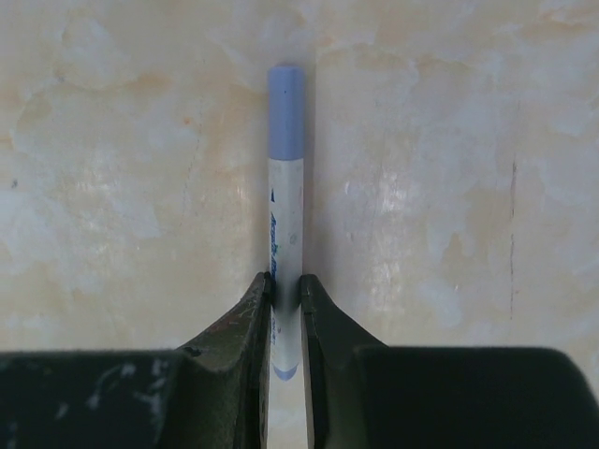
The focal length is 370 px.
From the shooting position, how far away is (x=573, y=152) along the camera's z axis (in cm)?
13.5

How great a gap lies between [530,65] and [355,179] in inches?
2.81

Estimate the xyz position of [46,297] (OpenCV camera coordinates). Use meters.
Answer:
(-0.110, 0.031, 0.157)

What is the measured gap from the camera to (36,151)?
0.138 meters

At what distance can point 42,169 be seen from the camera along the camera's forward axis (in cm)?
14.0

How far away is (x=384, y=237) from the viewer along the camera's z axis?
0.479 ft

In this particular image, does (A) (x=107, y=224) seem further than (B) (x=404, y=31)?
Yes

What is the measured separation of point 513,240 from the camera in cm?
14.5

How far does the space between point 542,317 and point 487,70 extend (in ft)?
0.345

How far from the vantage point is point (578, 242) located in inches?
5.71

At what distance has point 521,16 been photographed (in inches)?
4.78

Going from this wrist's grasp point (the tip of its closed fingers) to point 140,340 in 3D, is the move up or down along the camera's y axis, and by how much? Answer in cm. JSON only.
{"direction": "down", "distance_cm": 3.0}

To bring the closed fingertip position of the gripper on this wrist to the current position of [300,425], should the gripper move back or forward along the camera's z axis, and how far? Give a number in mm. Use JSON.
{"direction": "forward", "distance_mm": 27}

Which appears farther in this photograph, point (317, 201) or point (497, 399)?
point (317, 201)

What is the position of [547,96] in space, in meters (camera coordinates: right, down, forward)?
(0.088, -0.047, 0.129)

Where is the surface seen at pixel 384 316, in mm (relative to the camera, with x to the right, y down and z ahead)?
(36, 38, 157)

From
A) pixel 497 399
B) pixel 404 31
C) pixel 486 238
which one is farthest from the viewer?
pixel 486 238

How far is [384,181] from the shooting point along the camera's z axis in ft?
0.457

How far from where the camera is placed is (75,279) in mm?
154

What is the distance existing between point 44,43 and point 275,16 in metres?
0.081

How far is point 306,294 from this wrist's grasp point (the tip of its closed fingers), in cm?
3.4

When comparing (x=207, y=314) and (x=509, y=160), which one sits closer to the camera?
(x=509, y=160)

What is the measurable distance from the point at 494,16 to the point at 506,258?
0.294ft

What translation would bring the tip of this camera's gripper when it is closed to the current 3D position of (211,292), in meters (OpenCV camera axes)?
(-0.033, 0.007, 0.006)

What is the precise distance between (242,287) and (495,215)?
10.5cm

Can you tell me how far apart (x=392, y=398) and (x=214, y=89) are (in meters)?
0.123

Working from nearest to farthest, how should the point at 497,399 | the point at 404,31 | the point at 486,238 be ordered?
the point at 497,399 → the point at 404,31 → the point at 486,238
